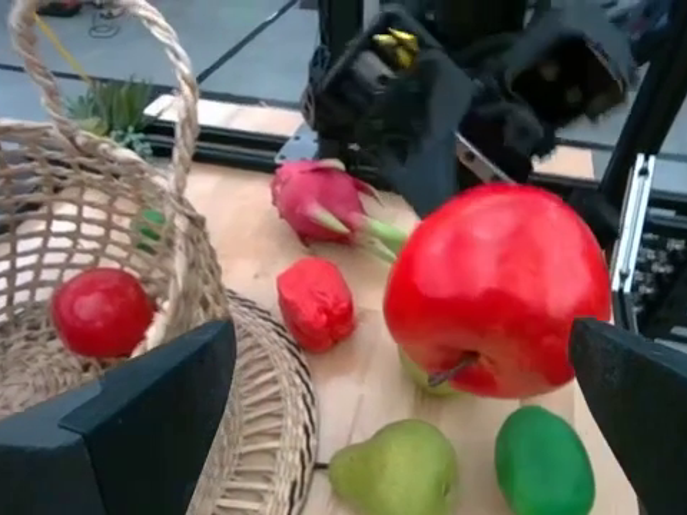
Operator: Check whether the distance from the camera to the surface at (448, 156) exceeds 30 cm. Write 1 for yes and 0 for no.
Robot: 0
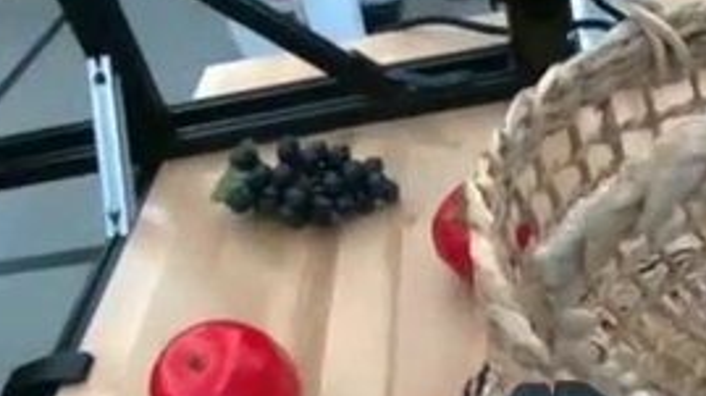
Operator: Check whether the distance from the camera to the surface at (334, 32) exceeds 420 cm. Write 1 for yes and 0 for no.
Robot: 0
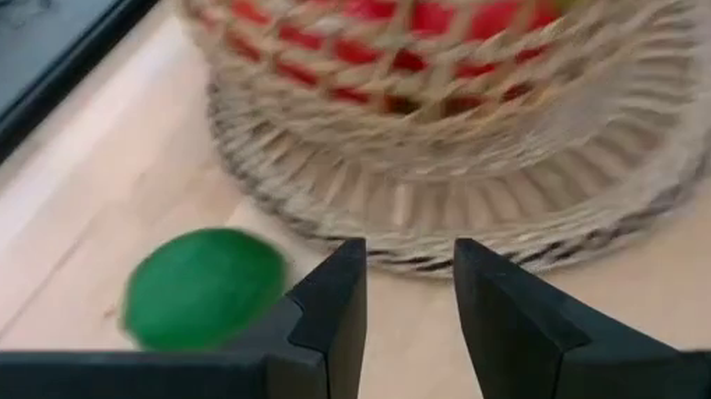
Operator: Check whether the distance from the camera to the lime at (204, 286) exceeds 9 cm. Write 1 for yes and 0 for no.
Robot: 1
